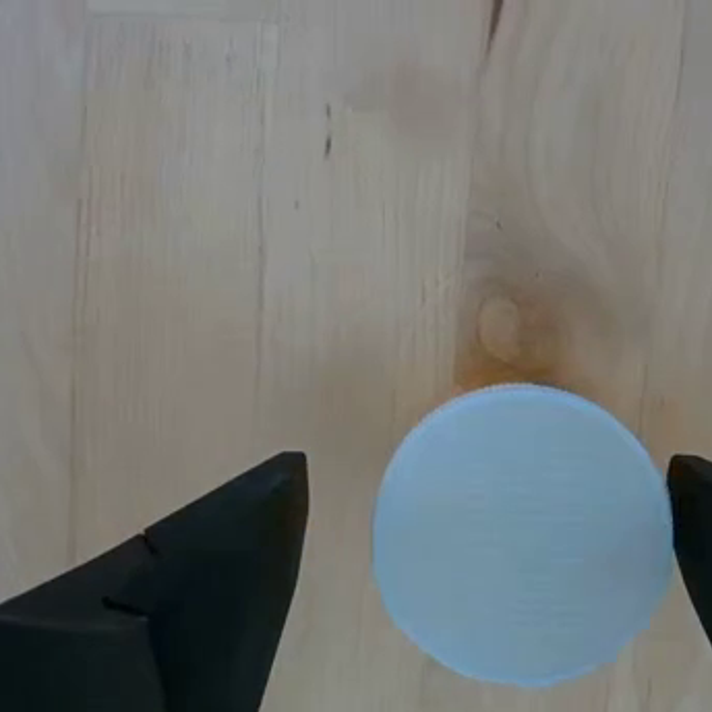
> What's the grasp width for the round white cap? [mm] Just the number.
44
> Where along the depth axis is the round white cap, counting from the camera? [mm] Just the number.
98
